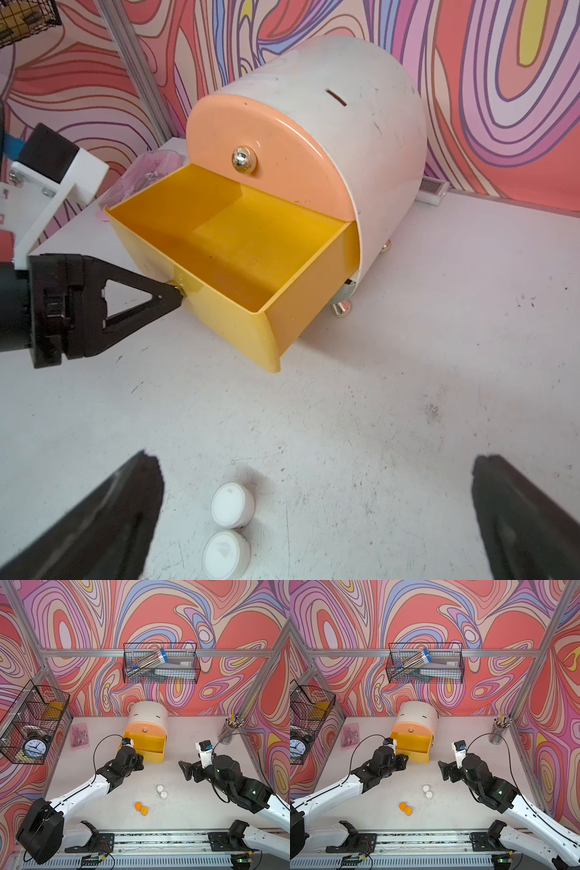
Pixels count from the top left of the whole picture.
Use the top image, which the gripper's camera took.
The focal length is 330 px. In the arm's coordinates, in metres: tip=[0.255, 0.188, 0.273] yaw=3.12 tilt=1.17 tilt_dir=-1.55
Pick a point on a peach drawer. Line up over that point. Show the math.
Peach drawer: at (275, 150)
Spot straight below the gripper: (348, 548)
Error right in the image ≈ -0.049 m
Error up in the image ≈ 0.252 m
Image right, in the arm's axes = (cos(yaw), sin(yaw)) = (cos(3.12), sin(3.12)) = (-1.000, 0.022)
Image up, in the arm's axes = (-sin(yaw), cos(yaw)) = (-0.022, -1.000)
Move = error right * image right + error up * image up = -0.049 * (-1.000, 0.022) + 0.252 * (-0.022, -1.000) = (0.043, -0.253) m
Target = tip + move = (0.255, 0.188) + (0.043, -0.253) = (0.298, -0.065) m
Length of the move = sqrt(0.043^2 + (-0.253)^2) = 0.257 m
Lined up already (within 0.02 m)? 0.257 >= 0.02, so no
